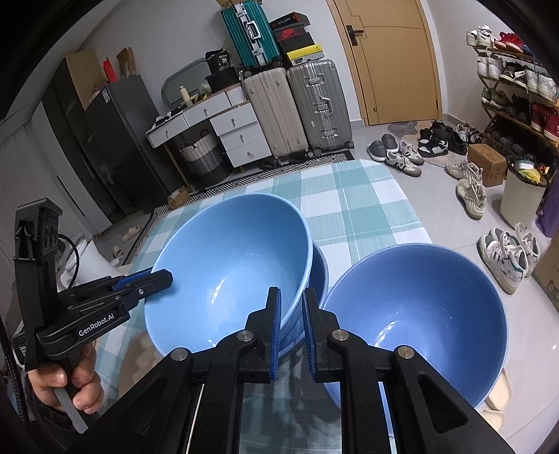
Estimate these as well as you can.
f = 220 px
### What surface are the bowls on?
A table with a checkered cover

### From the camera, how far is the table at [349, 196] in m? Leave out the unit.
0.45

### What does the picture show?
A black gripper holds a tilted light blue bowl over a table with other blue bowls, in a room with suitcases, drawers and many shoes.

